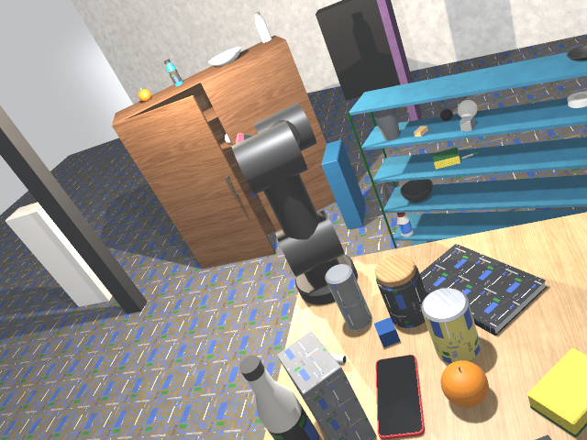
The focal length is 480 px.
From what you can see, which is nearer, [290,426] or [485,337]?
[290,426]

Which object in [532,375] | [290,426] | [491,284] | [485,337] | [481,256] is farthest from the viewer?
[481,256]

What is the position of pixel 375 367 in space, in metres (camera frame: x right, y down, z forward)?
(0.146, 0.262, 0.851)

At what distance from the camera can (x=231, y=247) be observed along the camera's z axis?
2522 millimetres

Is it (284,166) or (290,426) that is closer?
(290,426)

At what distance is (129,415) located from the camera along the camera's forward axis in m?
1.95

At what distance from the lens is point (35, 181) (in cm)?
213.6

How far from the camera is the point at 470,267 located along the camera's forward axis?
3.065 ft

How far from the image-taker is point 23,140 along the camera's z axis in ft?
6.84

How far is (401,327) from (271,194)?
35.5 centimetres

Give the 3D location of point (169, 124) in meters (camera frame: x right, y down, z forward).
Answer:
(-0.558, -0.430, 2.148)

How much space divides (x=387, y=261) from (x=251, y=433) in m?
1.07

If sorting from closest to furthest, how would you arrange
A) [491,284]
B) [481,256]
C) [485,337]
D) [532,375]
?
[532,375] → [485,337] → [491,284] → [481,256]

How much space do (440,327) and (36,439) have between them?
6.621ft

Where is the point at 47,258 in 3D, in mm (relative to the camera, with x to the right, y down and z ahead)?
(-1358, 210, 2637)

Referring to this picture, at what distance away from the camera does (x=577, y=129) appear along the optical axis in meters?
2.36

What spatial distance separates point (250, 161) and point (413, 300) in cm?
38.6

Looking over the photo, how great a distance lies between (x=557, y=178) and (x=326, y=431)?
1361 millimetres

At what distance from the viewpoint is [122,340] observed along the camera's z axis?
2399mm

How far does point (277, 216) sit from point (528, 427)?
558mm

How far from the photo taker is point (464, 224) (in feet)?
6.12

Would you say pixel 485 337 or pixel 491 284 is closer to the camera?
pixel 485 337

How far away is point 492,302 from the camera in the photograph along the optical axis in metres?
0.84
